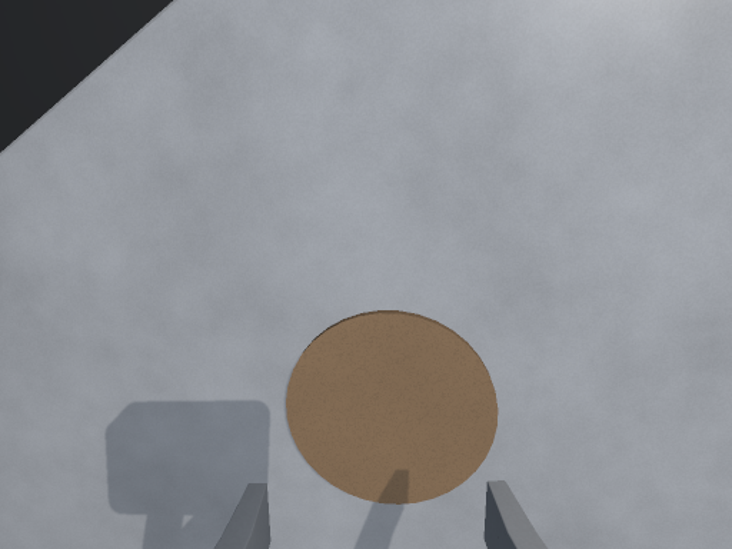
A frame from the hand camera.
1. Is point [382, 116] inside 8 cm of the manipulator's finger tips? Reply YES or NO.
NO
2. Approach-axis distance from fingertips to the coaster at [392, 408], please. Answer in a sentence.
The coaster at [392, 408] lies ahead of the gripper tips, along the gripper axis, by 6.4 cm.
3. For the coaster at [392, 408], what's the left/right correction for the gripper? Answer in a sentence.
I need to move sideways to line up with the coaster at [392, 408], and the move is 0.8 cm to the right.
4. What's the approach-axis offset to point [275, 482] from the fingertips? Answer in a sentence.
Only counting the approach direction, point [275, 482] is forward of the fingertip plane by 7.5 cm.
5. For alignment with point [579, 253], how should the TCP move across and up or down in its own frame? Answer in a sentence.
Along its own axes, the gripper should go toward point [579, 253] by 7.7 cm to the right and 6.4 cm up.
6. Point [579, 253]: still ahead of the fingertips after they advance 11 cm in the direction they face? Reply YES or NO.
NO
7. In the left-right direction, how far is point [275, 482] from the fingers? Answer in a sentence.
Relative to the jaws, the side-to-side position of point [275, 482] is 4.5 cm to the left.
